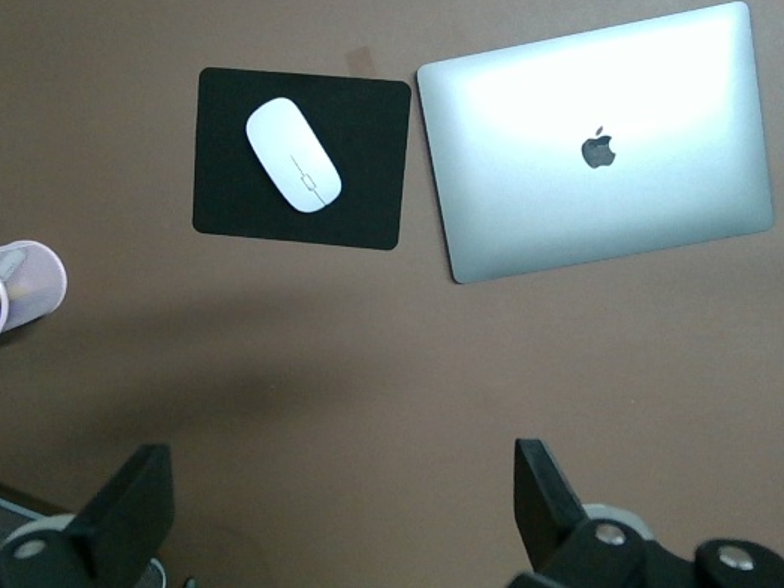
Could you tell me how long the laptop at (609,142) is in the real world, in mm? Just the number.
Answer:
303
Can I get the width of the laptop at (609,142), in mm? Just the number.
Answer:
210
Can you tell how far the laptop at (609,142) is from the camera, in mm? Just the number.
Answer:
536
